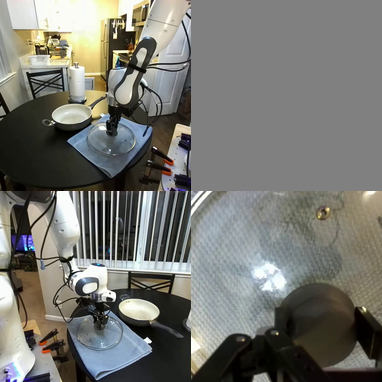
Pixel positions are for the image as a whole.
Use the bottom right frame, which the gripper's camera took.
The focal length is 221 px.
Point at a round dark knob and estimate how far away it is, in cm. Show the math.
Position in the image: (321, 341)
Edge pixels: (282, 302), (356, 342)
Size in the image = sqrt((356 - 282)^2 + (342 - 302)^2) = 84 px
Real size ≈ 6.1 cm
Distance from the camera = focal length * real size / size in the image = 221 * 6.1 / 84 = 16.0 cm
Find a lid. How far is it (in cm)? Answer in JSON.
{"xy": [216, 281], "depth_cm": 21.5}
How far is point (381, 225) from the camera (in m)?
0.193
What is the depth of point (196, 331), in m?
0.232
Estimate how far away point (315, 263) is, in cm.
20.7
